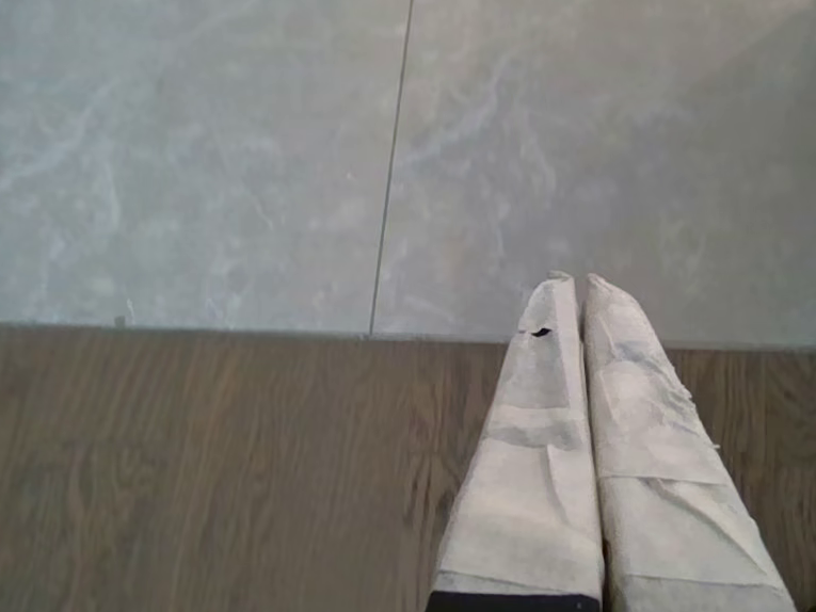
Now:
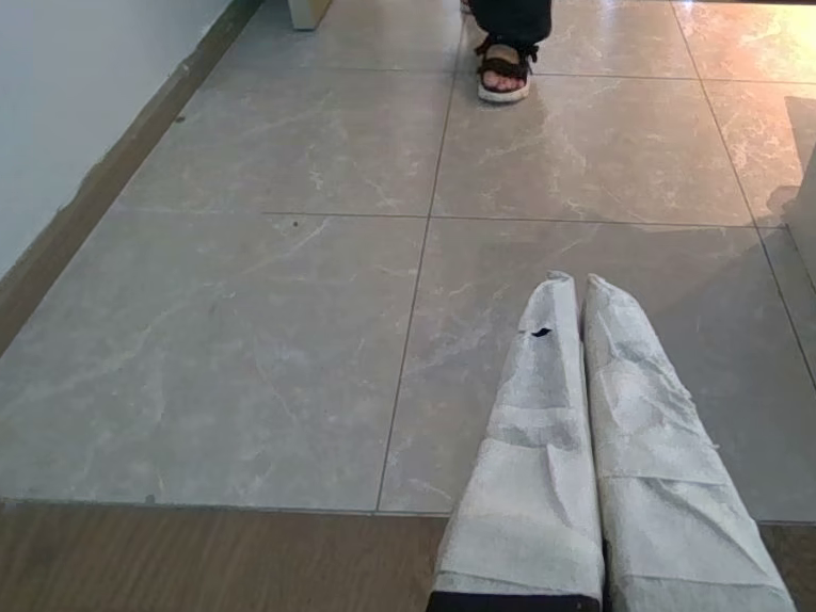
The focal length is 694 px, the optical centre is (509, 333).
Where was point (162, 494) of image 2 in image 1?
[132, 315]
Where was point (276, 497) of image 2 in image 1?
[259, 318]
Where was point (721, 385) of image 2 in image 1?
[768, 181]
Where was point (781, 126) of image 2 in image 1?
out of view
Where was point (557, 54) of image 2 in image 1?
out of view
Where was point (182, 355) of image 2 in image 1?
[133, 144]
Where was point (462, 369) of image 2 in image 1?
[463, 160]
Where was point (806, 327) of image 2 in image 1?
out of view
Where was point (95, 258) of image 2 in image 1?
[8, 12]
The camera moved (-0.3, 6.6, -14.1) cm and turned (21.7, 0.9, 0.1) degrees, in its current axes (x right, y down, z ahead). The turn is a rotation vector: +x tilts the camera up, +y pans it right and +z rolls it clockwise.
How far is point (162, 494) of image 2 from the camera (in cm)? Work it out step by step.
Same point in image 1: (132, 315)
Lens distortion: small
Corrected for the turn = (132, 315) rotated by (-21.7, -0.9, -0.1) degrees = (92, 590)
Parallax in y = 590 - 494 = 96 px
Pixels from centre = 590 - 333 = 257 px
Depth = (focal length × move down - pixels from centre × move ahead) / parallax = (694 × 6.6 - 257 × (-14.1)) / 96 = (4580.4 - (-3623.7)) / 96 = 8204.1 / 96 = 85.5 cm
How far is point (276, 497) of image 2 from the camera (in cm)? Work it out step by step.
Same point in image 1: (259, 318)
Lens distortion: small
Corrected for the turn = (259, 318) rotated by (-21.7, -0.9, -0.1) degrees = (229, 593)
Parallax in y = 593 - 497 = 96 px
Pixels from centre = 593 - 333 = 260 px
Depth = (focal length × move down - pixels from centre × move ahead) / parallax = (694 × 6.6 - 260 × (-14.1)) / 96 = (4580.4 - (-3666)) / 96 = 8246.4 / 96 = 85.9 cm
